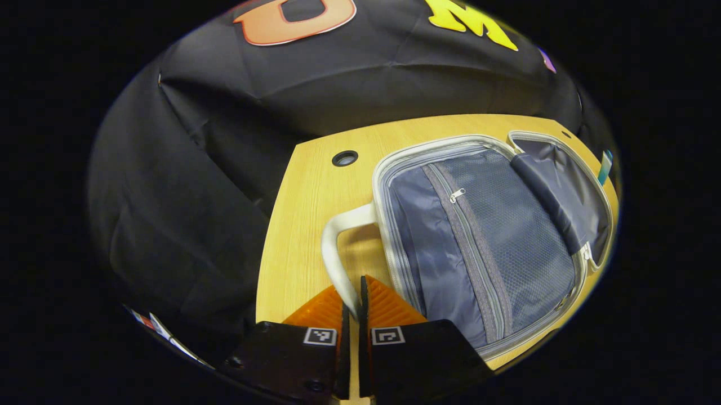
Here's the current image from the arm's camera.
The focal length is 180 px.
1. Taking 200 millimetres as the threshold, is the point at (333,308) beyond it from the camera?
No.
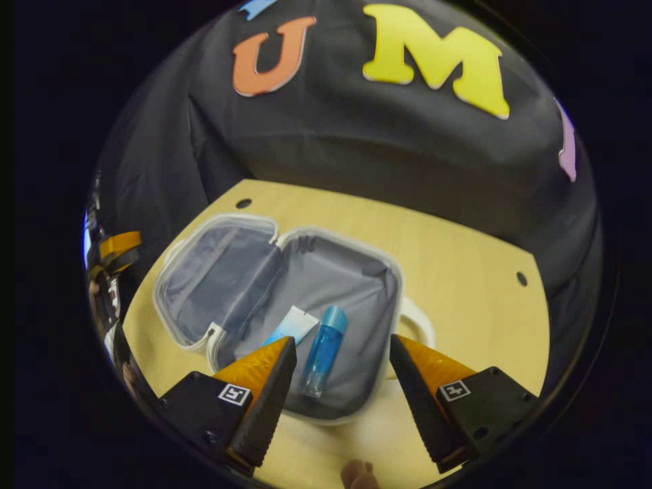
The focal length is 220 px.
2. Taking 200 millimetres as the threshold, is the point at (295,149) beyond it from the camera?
Yes.
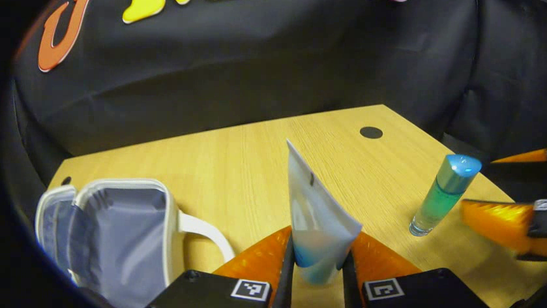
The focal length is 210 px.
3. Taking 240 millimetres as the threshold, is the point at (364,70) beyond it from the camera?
Yes.
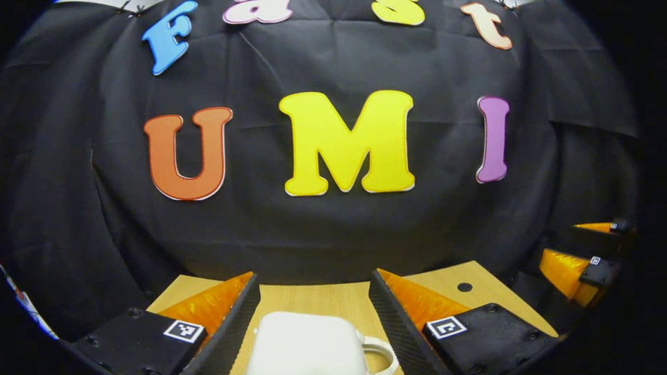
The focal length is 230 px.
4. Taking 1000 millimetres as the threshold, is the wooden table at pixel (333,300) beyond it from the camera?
No.
